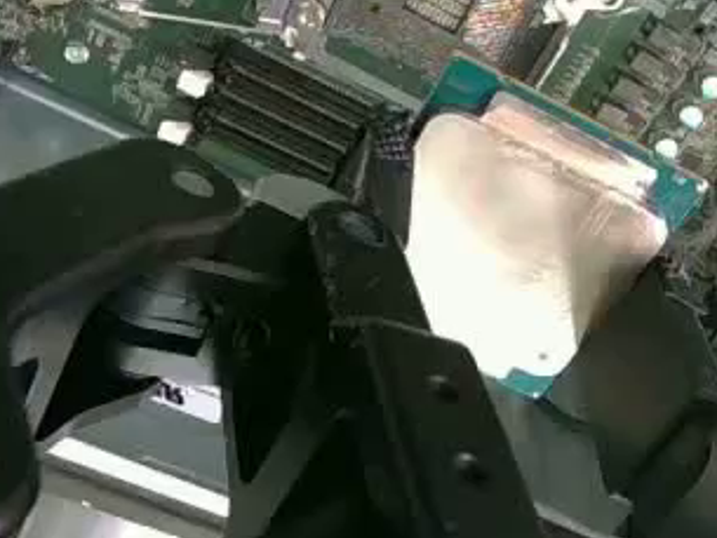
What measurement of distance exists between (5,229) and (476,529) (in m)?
0.050

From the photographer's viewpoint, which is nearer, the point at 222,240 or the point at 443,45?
the point at 222,240

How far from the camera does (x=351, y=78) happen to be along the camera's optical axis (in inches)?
12.47

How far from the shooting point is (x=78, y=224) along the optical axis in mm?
92

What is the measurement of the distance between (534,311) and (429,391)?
70 mm

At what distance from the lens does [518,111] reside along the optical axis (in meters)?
0.144

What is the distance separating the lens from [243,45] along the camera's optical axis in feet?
1.035

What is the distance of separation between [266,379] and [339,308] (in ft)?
0.054

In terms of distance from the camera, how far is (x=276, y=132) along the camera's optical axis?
0.332 m

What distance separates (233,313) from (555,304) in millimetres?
62

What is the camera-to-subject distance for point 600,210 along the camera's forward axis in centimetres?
14.5

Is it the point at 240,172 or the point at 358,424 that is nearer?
the point at 358,424

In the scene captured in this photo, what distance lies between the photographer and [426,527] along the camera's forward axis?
0.229 ft

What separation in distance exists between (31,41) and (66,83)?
1.7 centimetres

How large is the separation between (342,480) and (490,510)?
16mm

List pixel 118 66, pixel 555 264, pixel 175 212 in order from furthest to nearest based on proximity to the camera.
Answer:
pixel 118 66 → pixel 555 264 → pixel 175 212

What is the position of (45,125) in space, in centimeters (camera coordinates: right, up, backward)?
(-10.3, 4.7, -32.1)

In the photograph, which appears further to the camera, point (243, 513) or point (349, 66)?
point (349, 66)

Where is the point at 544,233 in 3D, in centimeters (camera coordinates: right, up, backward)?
(2.9, 0.6, -14.6)

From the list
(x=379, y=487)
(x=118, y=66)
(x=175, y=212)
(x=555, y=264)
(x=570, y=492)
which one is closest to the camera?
(x=379, y=487)

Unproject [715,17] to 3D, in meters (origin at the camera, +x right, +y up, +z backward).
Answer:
(0.115, 0.081, -0.291)

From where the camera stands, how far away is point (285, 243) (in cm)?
11.3

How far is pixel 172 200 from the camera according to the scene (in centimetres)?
10.1
